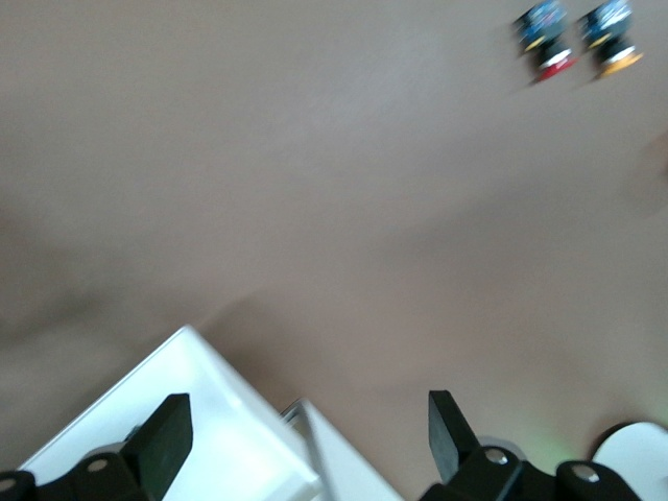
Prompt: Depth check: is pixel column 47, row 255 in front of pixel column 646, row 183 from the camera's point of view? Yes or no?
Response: Yes.

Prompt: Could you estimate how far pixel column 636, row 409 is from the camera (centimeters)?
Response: About 59.6 centimeters.

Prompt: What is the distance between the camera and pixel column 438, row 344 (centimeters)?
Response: About 50.6 centimeters.

